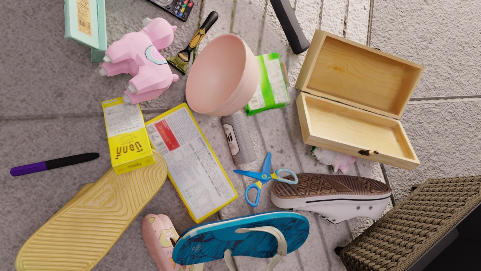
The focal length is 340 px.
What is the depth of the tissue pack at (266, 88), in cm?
68.6
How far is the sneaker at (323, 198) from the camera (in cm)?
69.5
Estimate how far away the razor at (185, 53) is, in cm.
65.7
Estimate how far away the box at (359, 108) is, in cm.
70.5
